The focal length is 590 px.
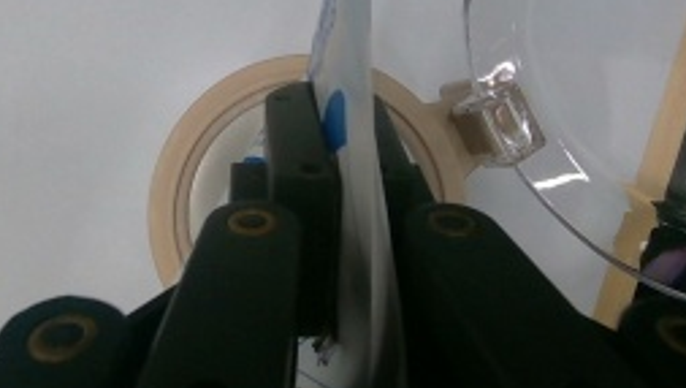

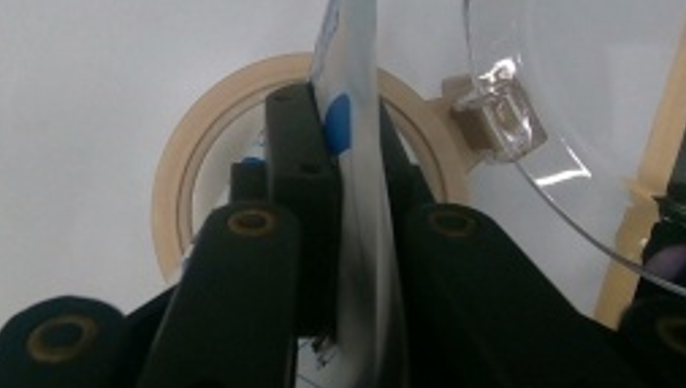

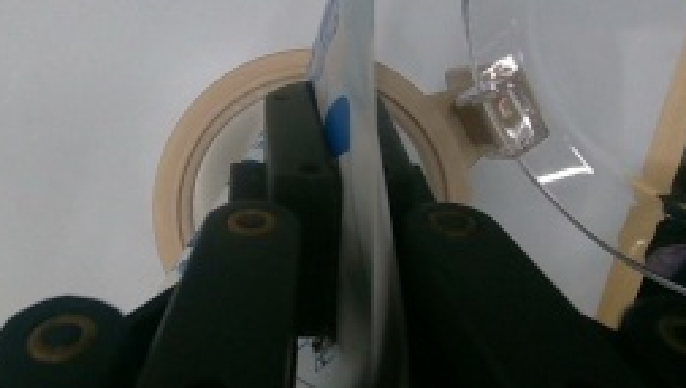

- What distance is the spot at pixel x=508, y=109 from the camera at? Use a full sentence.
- Relative to the camera, the spot at pixel x=508, y=109 sits at a depth of 13.7cm.
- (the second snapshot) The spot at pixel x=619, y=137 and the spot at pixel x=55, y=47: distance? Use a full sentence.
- Going straight from the spot at pixel x=619, y=137 to the spot at pixel x=55, y=47 covers 23.7cm.
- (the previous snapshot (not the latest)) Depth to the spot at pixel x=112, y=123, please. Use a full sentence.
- In camera coordinates, the spot at pixel x=112, y=123 has a depth of 22.4cm.
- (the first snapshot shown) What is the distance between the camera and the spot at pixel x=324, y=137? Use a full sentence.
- The z-distance from the camera to the spot at pixel x=324, y=137 is 9.8cm.
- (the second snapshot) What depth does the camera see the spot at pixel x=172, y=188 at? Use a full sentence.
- The camera depth at the spot at pixel x=172, y=188 is 14.0cm.
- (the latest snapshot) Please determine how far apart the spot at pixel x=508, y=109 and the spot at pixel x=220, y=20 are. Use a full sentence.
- The vector from the spot at pixel x=508, y=109 to the spot at pixel x=220, y=20 has a length of 13.3cm.
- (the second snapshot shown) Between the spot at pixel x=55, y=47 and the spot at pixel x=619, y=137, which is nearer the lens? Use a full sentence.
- Of the spot at pixel x=619, y=137 and the spot at pixel x=55, y=47, the camera is closer to the spot at pixel x=55, y=47.
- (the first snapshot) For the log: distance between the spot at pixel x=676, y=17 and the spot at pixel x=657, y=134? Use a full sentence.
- Going straight from the spot at pixel x=676, y=17 to the spot at pixel x=657, y=134 covers 5.2cm.
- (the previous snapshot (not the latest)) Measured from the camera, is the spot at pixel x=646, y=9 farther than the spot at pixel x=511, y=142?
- yes
